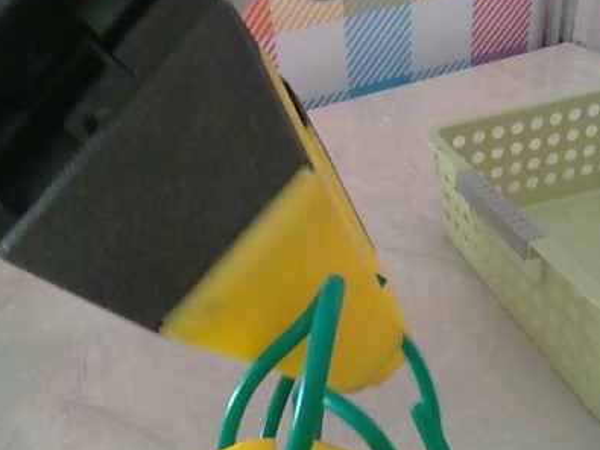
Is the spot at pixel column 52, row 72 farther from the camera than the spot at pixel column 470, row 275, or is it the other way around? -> The spot at pixel column 470, row 275.
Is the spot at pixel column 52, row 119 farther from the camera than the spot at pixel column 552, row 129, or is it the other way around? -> The spot at pixel column 552, row 129.
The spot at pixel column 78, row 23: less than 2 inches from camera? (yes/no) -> No.
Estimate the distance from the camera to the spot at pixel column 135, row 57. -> About 4 inches.
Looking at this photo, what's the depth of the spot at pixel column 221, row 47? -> About 4 inches.
